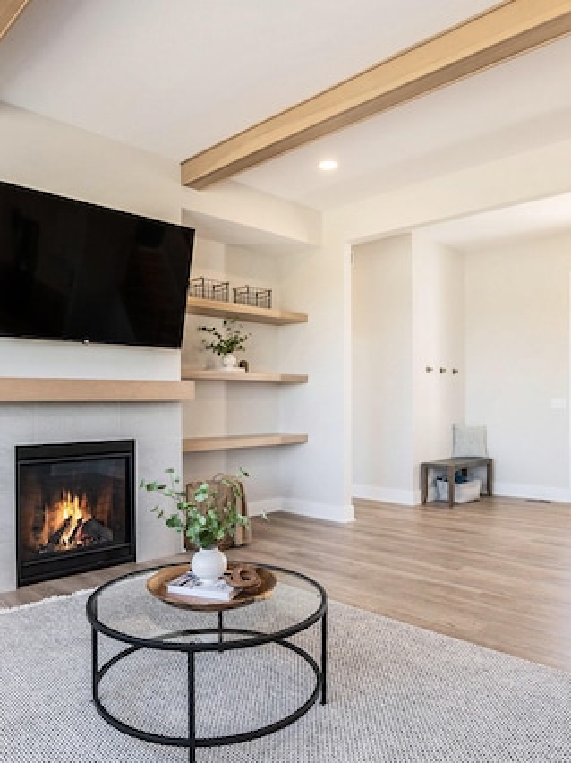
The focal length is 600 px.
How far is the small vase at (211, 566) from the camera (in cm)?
237.5
